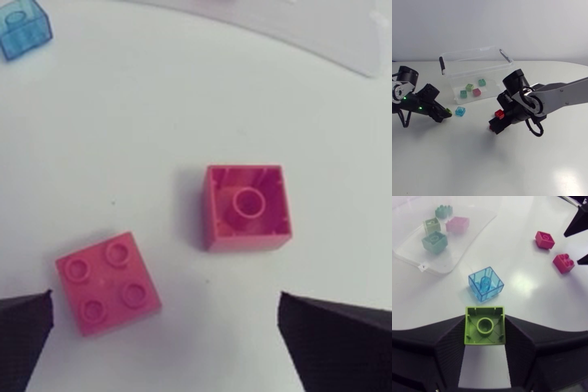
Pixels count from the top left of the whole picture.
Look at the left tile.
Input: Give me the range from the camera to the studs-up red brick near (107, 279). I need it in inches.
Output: 5.3 inches or so.
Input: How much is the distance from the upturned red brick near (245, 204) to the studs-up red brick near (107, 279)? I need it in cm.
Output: Somewhere around 6.3 centimeters.
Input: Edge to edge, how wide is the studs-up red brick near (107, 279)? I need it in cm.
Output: Maybe 3.2 centimeters.
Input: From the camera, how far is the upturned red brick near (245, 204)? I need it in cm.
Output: Its depth is about 15.0 centimeters.
